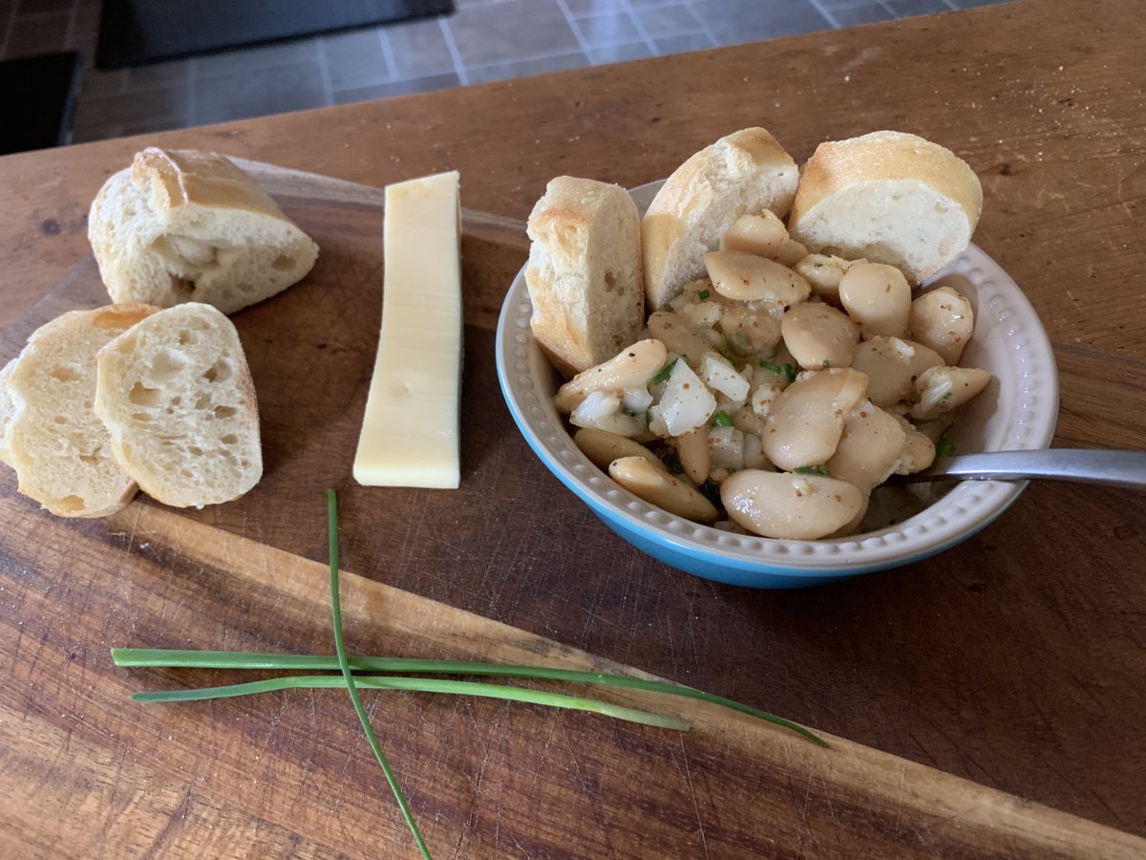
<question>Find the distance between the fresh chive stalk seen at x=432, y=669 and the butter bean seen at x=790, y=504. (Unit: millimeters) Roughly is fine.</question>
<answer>around 103 millimetres</answer>
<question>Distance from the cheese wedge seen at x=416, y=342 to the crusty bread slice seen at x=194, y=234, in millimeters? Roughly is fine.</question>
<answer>around 84 millimetres</answer>
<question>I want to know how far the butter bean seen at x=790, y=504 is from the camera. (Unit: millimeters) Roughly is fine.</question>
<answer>around 283 millimetres</answer>
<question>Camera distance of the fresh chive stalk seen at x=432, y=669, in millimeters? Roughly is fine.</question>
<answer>around 307 millimetres</answer>
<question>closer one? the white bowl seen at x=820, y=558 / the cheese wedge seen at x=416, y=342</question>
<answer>the white bowl</answer>
